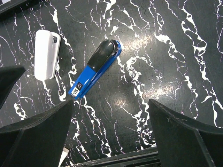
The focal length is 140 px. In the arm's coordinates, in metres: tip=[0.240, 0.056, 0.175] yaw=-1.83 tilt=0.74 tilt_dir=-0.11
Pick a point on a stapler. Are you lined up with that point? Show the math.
Stapler: pixel (95, 72)
Going straight down, the gripper lands at: (121, 84)
Offset right in the image ≈ -0.045 m
Offset up in the image ≈ 0.028 m
Image right, in the arm's axes = (cos(yaw), sin(yaw)) = (cos(-1.83), sin(-1.83)) = (-0.256, -0.967)
Image up, in the arm's axes = (-sin(yaw), cos(yaw)) = (0.967, -0.256)
Move = offset right × image right + offset up × image up = -0.045 × (-0.256, -0.967) + 0.028 × (0.967, -0.256) = (0.039, 0.036) m
New position = tip + move = (0.240, 0.056) + (0.039, 0.036) = (0.279, 0.092) m
Distance to move = √(0.039² + 0.036²) = 0.053 m
Lined up (within 0.02 m)? 0.053 ≥ 0.02, so no
